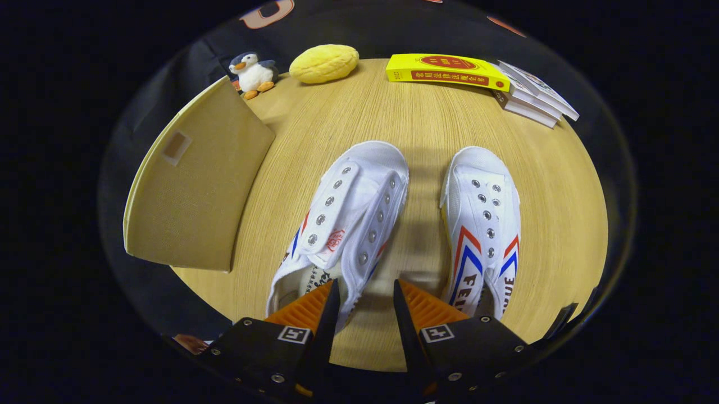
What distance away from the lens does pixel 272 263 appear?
0.648ft

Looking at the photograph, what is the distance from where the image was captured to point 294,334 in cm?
6.2

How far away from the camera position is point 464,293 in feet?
0.360

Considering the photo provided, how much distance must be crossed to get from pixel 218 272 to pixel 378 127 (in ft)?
1.171

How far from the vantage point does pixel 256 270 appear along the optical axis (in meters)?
0.197

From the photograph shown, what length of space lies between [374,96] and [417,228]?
27.1cm

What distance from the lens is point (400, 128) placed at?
0.235m

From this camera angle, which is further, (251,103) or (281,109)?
(251,103)

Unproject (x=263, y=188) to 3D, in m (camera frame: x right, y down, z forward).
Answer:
(-0.151, -0.034, 0.240)

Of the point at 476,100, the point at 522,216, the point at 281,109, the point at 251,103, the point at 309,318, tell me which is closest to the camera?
the point at 309,318

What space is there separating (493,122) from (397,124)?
164mm

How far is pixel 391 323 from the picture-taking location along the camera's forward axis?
156mm

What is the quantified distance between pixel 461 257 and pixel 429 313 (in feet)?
0.188

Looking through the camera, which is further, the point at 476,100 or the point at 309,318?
the point at 476,100

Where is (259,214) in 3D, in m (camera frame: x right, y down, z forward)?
(-0.147, 0.008, 0.226)

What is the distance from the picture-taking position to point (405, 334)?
0.076 metres

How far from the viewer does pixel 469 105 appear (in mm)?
231

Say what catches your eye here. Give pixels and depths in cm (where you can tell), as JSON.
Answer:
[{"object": "wooden table", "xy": [393, 123], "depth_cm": 24.0}, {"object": "yellow plush bun", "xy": [324, 63]}, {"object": "penguin plush", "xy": [254, 72]}, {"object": "storage box", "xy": [196, 179]}]
